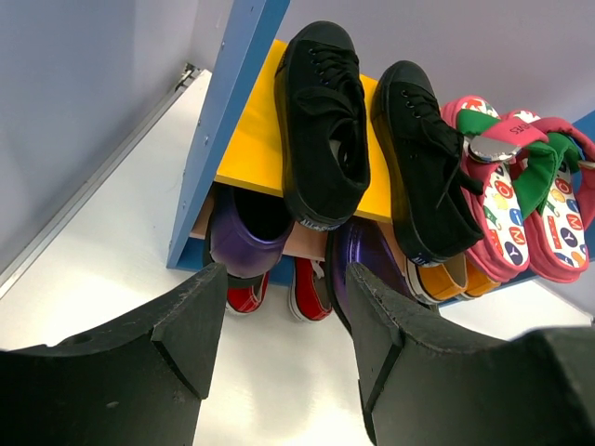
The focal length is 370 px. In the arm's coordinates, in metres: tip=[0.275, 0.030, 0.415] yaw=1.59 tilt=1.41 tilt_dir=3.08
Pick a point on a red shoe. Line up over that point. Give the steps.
Red shoe: pixel (309, 297)
Going straight down, the gripper lands at: (167, 377)
Offset right in the picture ≈ 0.175 m
Offset up in the picture ≈ 0.111 m
Picture right, in the arm's axes = (cos(yaw), sin(yaw)) = (cos(1.59), sin(1.59)) = (-0.019, 1.000)
Picture up, in the arm's axes = (-sin(yaw), cos(yaw)) = (-1.000, -0.019)
Move = offset right * picture right + offset up * picture up = 0.175 * (-0.019, 1.000) + 0.111 * (-1.000, -0.019) = (-0.114, 0.173) m
Target = tip + move = (0.275, 0.030) + (-0.114, 0.173) = (0.161, 0.203) m
Distance to move = sqrt((-0.114)^2 + 0.173^2) = 0.207 m
Lined up before moving (within 0.02 m)? 0.207 >= 0.02, so no
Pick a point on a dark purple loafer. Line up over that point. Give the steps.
Dark purple loafer: pixel (251, 223)
Going straight down, the gripper lands at: (167, 377)
Offset right in the picture ≈ 0.031 m
Offset up in the picture ≈ 0.114 m
Picture right, in the arm's axes = (cos(yaw), sin(yaw)) = (cos(1.59), sin(1.59)) = (-0.019, 1.000)
Picture up, in the arm's axes = (-sin(yaw), cos(yaw)) = (-1.000, -0.019)
Move = offset right * picture right + offset up * picture up = 0.031 * (-0.019, 1.000) + 0.114 * (-1.000, -0.019) = (-0.115, 0.029) m
Target = tip + move = (0.275, 0.030) + (-0.115, 0.029) = (0.160, 0.059) m
Distance to move = sqrt((-0.115)^2 + 0.029^2) = 0.119 m
Lined up before moving (within 0.02 m)? 0.119 >= 0.02, so no
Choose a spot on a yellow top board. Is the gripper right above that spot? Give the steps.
Yellow top board: pixel (251, 166)
Going straight down, the gripper lands at: (167, 377)
Offset right in the picture ≈ 0.017 m
Offset up in the picture ≈ 0.150 m
Picture right, in the arm's axes = (cos(yaw), sin(yaw)) = (cos(1.59), sin(1.59)) = (-0.019, 1.000)
Picture up, in the arm's axes = (-sin(yaw), cos(yaw)) = (-1.000, -0.019)
Move = offset right * picture right + offset up * picture up = 0.017 * (-0.019, 1.000) + 0.150 * (-1.000, -0.019) = (-0.150, 0.014) m
Target = tip + move = (0.275, 0.030) + (-0.150, 0.014) = (0.125, 0.044) m
Distance to move = sqrt((-0.150)^2 + 0.014^2) = 0.151 m
Lined up (within 0.02 m)? 0.151 >= 0.02, so no
